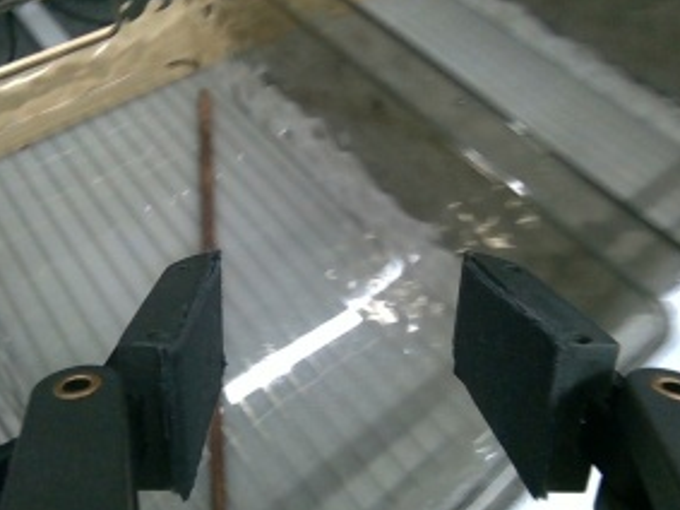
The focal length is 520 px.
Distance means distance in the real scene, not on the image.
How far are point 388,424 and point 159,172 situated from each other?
157 mm

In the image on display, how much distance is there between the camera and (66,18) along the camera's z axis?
0.767 ft

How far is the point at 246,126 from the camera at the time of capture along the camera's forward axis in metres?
0.269

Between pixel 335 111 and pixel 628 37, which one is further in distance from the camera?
pixel 628 37

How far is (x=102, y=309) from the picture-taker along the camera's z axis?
0.207 metres

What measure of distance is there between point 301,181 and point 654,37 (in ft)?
0.651

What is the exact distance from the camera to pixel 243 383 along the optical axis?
19.7cm

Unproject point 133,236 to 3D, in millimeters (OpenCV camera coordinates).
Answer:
(-93, -8, 226)

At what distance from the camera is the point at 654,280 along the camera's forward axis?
16.6 centimetres

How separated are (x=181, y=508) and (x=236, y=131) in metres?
0.177

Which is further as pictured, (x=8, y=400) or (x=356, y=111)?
(x=356, y=111)

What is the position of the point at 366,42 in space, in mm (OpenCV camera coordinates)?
(10, -84, 207)

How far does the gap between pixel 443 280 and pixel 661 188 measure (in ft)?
0.438

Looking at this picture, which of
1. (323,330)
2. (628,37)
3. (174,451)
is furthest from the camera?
(628,37)

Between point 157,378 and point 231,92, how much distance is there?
0.773 feet

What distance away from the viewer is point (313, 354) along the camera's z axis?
207 millimetres

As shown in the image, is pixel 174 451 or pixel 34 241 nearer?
pixel 174 451

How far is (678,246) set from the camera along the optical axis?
0.510ft

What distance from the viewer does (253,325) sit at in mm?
210

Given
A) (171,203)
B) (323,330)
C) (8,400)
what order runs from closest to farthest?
(8,400) → (323,330) → (171,203)

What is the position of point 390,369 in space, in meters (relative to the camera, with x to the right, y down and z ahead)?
(0.019, 0.045, 0.207)

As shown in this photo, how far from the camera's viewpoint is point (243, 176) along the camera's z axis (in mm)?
250

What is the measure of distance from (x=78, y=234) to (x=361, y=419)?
0.146 m
